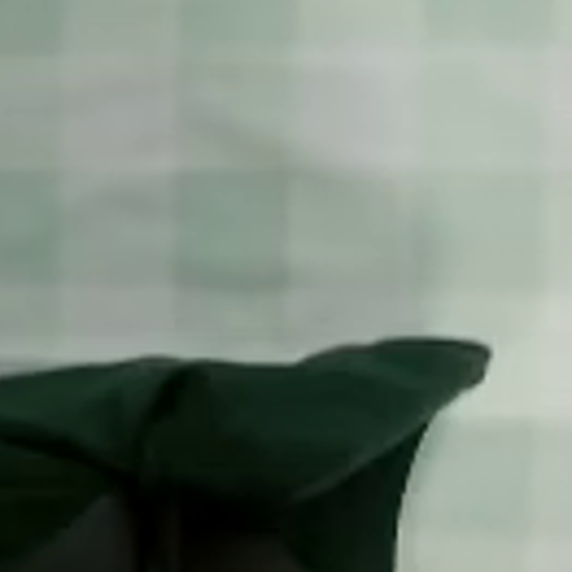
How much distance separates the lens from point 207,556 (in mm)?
149

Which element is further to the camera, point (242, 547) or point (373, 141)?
point (373, 141)

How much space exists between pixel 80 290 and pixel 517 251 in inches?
5.66

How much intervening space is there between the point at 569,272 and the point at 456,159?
5.0 cm

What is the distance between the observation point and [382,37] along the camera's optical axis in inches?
13.07

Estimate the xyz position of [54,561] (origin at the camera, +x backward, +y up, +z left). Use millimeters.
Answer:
(-144, -41, 34)

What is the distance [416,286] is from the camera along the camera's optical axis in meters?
0.33

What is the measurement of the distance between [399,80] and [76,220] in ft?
0.38

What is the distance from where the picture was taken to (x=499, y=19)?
0.33 metres

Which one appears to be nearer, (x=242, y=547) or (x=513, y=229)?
(x=242, y=547)

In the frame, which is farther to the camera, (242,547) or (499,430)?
(499,430)

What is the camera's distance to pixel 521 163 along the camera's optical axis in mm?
331

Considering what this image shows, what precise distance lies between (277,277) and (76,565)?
0.20 m

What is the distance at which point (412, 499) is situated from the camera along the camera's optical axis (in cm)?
34.0

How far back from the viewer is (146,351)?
0.34 m

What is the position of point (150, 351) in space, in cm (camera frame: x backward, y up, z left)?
(-34.0, -2.2, 4.6)

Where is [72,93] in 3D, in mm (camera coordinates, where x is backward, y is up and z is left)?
(-336, 66, 73)

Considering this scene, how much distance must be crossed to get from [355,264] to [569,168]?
0.236ft

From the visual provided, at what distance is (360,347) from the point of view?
13.29 inches

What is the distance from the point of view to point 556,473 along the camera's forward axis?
0.33 metres

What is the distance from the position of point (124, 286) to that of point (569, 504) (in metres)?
0.16
